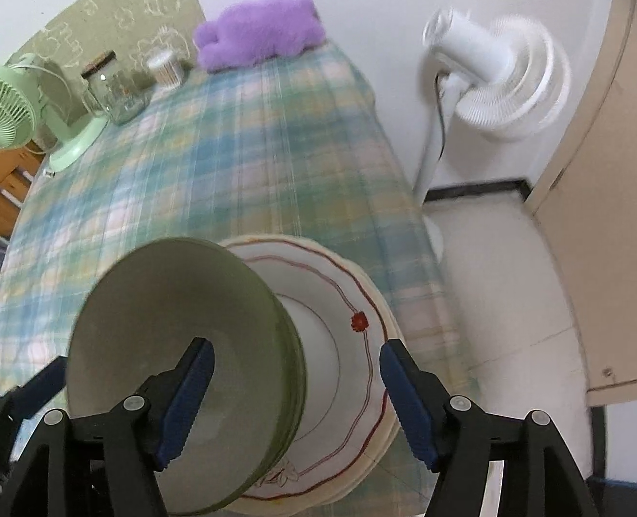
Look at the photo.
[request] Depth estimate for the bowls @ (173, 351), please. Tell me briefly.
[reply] Looks like 0.140 m.
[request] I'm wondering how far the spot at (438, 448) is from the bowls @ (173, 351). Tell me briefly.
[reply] 0.134 m or so.
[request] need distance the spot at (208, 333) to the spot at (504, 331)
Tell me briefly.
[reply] 1.054 m or so.
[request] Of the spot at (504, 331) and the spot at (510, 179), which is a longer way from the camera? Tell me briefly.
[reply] The spot at (510, 179), by depth.
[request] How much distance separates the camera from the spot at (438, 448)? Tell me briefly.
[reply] It's roughly 0.062 m from the lens.
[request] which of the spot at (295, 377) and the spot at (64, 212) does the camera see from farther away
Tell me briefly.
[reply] The spot at (64, 212) lies farther out.
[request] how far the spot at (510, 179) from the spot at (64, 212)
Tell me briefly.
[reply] approx 1.421 m
